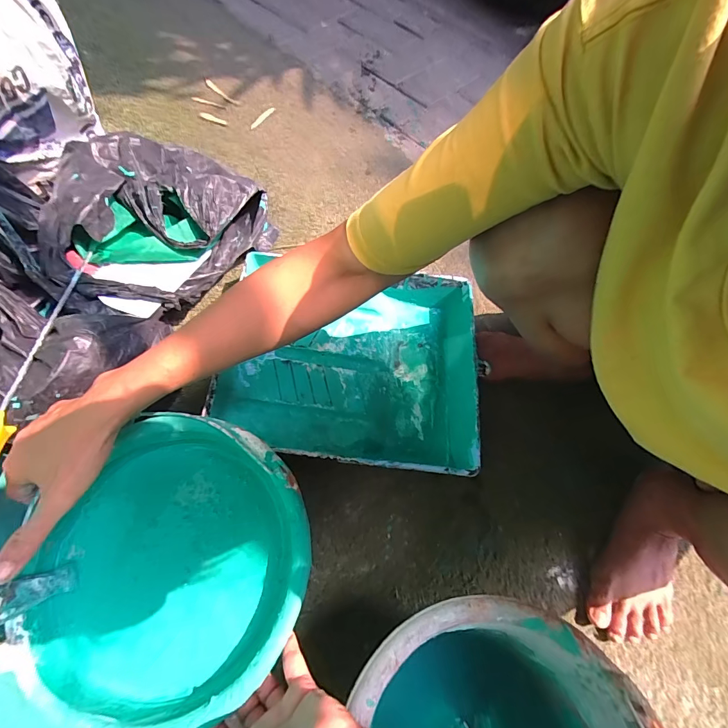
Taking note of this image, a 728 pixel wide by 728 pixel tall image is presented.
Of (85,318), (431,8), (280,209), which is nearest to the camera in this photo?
(85,318)

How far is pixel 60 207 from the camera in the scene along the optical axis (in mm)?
482

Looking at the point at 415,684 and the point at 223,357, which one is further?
the point at 415,684

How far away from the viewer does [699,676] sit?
0.46m

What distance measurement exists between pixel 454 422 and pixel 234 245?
0.45 m

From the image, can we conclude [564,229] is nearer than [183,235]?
Yes

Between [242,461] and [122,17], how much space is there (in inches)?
45.76

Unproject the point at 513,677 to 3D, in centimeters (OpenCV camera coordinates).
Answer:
(14.5, 30.8, 37.6)

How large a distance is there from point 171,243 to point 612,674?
66.8 centimetres

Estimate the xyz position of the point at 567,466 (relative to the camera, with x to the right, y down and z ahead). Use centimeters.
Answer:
(31.0, 15.7, 58.9)

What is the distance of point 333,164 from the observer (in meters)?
0.75

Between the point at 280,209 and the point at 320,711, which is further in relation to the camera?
the point at 280,209

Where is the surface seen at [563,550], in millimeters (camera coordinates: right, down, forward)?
(255, 239, 494)

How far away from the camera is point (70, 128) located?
55.6 centimetres

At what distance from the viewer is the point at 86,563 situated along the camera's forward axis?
33.6 cm

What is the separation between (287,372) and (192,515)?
21.3 cm

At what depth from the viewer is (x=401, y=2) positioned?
1.05 metres

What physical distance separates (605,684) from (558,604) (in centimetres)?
18.7

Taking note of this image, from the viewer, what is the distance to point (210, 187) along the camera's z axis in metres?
0.56

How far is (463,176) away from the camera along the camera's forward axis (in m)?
0.23

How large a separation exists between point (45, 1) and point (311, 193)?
0.41 meters

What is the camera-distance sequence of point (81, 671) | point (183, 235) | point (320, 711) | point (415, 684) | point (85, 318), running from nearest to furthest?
point (320, 711), point (81, 671), point (415, 684), point (85, 318), point (183, 235)

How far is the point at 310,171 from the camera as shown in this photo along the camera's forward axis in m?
0.75
